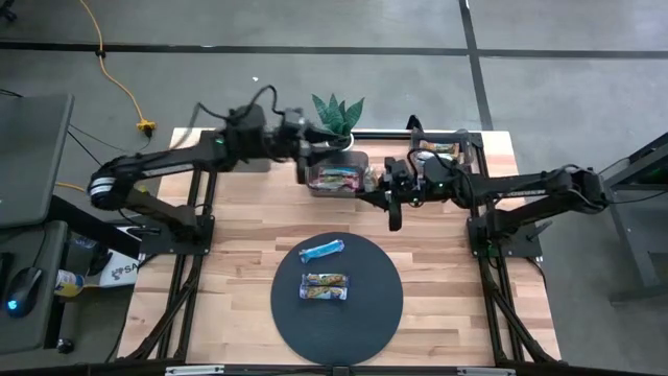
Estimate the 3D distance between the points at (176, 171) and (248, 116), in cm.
20.0
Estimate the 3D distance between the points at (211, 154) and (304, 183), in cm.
19.7
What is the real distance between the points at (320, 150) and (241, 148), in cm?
16.9
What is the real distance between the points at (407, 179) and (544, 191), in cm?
27.9
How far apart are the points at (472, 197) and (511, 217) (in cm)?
22.9
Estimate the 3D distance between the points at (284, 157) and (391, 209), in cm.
25.4
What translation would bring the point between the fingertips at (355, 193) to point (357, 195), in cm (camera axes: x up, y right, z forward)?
-0.5, 0.4, -0.9
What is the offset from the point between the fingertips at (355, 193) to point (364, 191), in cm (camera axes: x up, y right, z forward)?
0.5, 2.2, 0.1
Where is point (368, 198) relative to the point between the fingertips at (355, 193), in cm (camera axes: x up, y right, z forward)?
-1.2, 3.1, -1.4
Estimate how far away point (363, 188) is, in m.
0.785
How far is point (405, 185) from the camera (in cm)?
70.2
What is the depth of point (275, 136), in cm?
69.6
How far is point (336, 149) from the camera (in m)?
0.712
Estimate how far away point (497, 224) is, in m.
0.889
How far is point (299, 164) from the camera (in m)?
0.654
